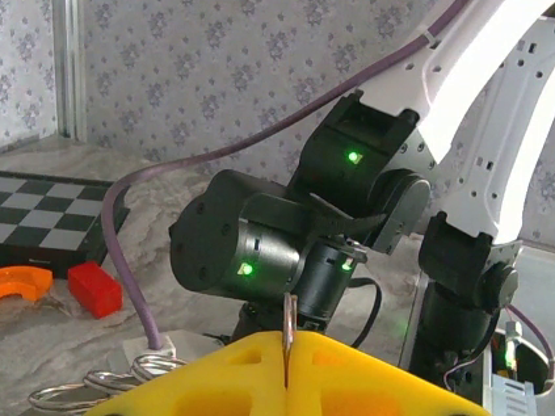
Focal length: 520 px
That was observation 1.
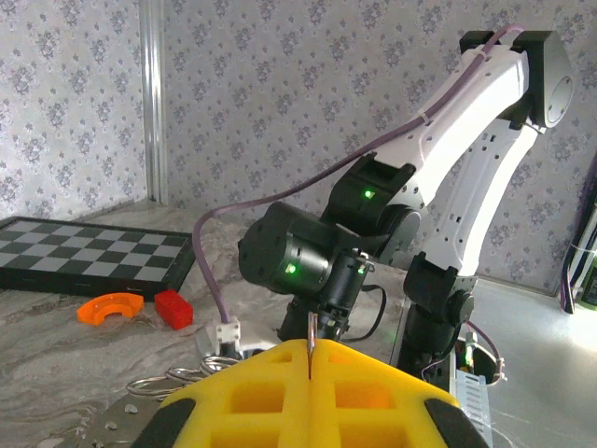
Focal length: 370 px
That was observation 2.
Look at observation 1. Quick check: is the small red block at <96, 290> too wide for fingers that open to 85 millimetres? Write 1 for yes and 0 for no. 0
